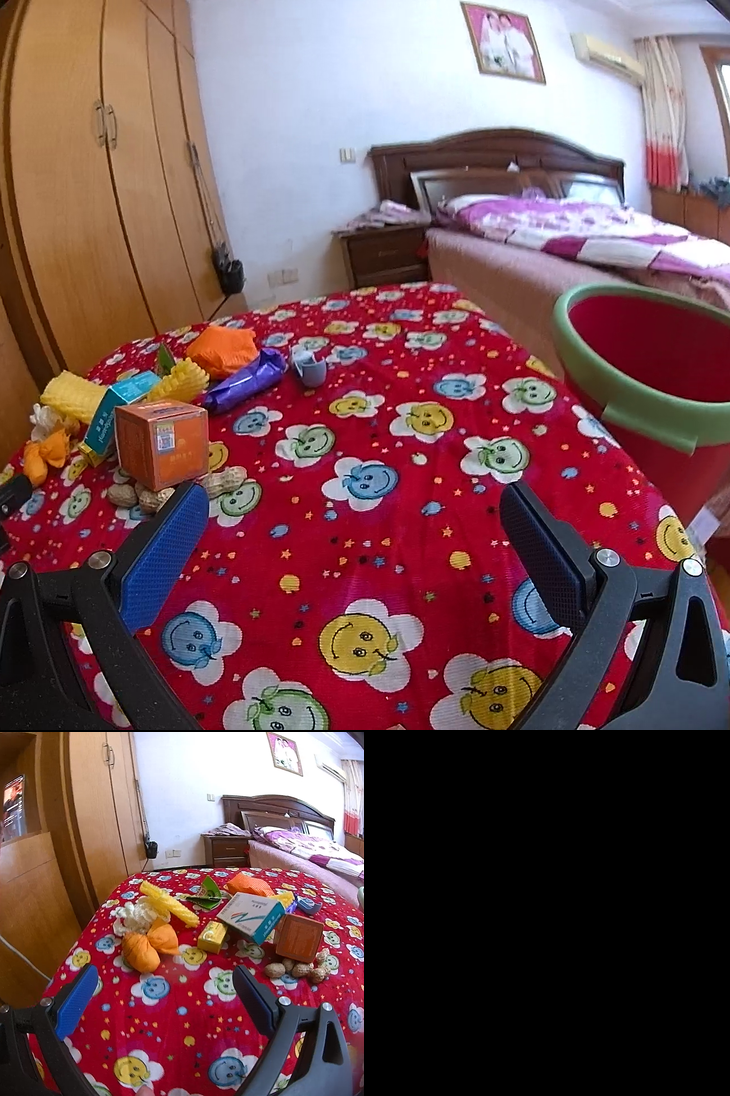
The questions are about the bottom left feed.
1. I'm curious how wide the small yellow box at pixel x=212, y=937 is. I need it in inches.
1.1 in
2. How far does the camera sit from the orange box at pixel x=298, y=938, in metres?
0.135 m
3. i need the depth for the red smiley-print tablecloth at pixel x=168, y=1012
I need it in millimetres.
137 mm
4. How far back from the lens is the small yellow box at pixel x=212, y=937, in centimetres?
19.0 cm
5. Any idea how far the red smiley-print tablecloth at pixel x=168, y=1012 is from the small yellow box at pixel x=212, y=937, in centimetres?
9.6 cm
